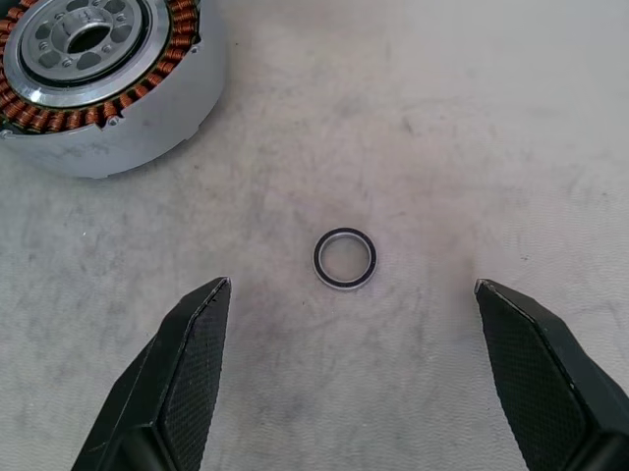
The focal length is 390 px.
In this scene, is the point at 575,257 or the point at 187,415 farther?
the point at 575,257

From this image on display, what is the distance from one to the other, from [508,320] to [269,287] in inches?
2.56

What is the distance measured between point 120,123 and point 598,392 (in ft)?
0.426

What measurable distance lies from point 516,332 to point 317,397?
0.053 meters

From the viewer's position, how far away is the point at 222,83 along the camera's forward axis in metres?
0.134

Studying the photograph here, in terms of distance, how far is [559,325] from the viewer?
7.6 centimetres

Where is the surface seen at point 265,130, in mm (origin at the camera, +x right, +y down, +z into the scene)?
(-16, -37, 139)

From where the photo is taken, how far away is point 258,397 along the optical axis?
10.6cm

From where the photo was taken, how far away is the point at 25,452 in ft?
0.349

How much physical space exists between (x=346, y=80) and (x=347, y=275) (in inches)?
2.93

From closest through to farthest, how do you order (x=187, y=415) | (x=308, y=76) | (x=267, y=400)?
(x=187, y=415) → (x=267, y=400) → (x=308, y=76)

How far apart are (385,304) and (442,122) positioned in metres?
0.067

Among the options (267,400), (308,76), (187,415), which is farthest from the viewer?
(308,76)

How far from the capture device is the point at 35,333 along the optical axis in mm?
118

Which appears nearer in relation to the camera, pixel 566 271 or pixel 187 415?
pixel 187 415

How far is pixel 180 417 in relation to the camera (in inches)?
2.65

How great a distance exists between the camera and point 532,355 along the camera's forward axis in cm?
7.6

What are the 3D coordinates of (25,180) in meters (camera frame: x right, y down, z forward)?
(-0.103, -0.020, 0.140)

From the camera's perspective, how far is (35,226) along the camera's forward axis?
0.133 m

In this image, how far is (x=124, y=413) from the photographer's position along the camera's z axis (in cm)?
6.2

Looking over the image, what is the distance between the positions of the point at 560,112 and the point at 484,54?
0.035 metres

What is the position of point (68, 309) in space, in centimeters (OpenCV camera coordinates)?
(-7.5, 2.3, 12.0)

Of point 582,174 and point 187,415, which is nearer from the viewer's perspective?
point 187,415
